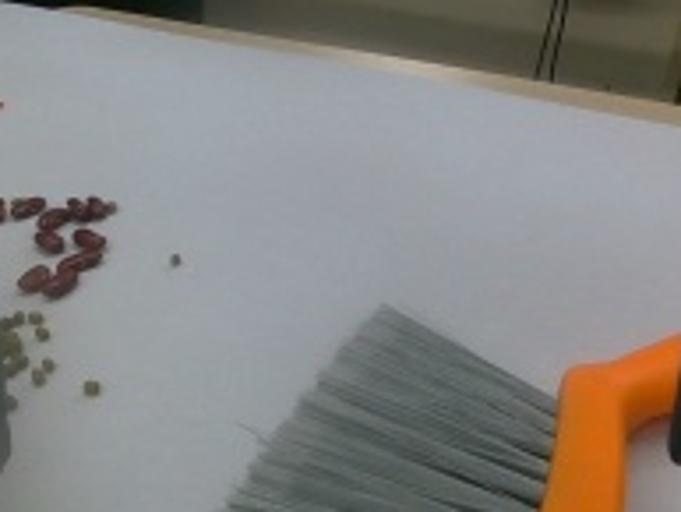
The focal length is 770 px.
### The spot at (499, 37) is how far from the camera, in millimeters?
1514 millimeters

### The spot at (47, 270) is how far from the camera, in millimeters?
265 millimeters

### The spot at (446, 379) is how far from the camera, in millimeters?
224 millimeters

